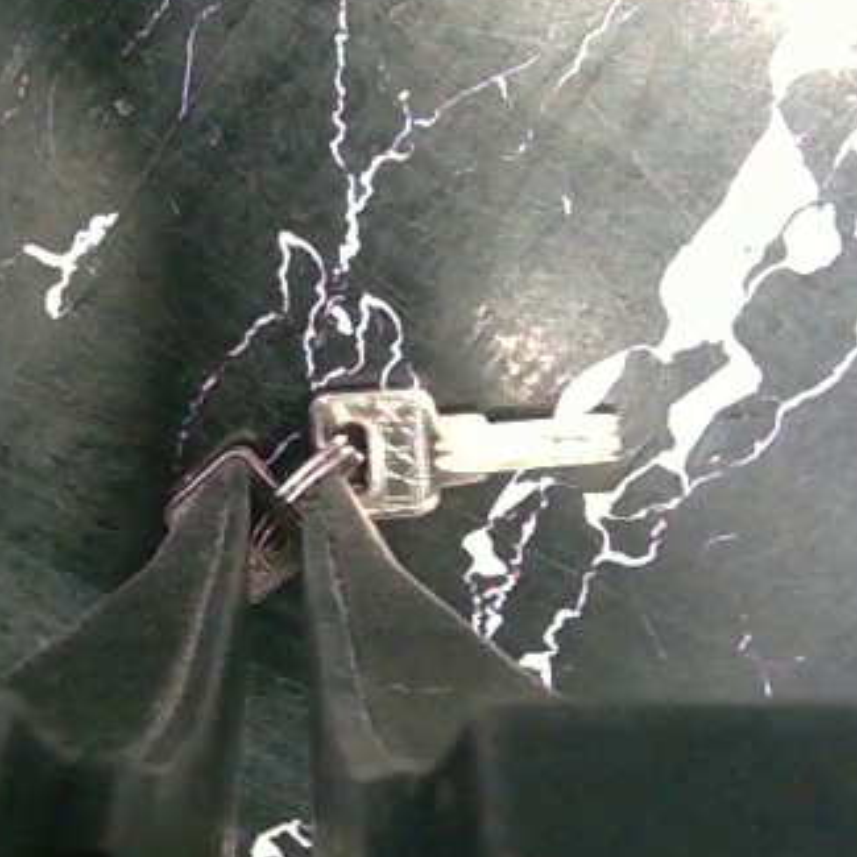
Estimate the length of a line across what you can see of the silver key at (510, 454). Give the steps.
Physical size ≈ 3.5 cm
Edges: (365, 454), (623, 454)
Size in the image = 623 - 365 = 258 px
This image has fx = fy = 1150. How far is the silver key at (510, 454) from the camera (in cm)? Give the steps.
Depth = focal length · physical size / size in the image = 1150 · 3.5 / 258 = 15.6 cm
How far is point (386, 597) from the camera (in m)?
0.100
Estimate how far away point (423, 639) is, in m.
0.090
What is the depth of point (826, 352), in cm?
14.7
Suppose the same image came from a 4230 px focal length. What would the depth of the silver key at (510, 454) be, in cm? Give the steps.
Depth = focal length · physical size / size in the image = 4230 · 3.5 / 258 = 57.4 cm
